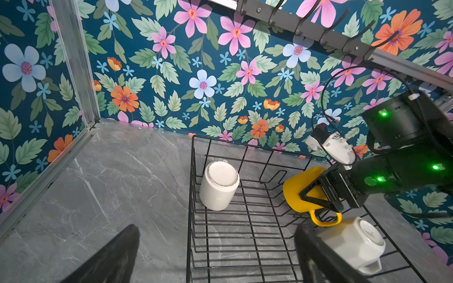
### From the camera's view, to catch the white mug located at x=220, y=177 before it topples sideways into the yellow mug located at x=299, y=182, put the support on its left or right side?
Right

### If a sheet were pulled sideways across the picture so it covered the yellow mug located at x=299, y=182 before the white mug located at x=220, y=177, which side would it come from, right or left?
Right

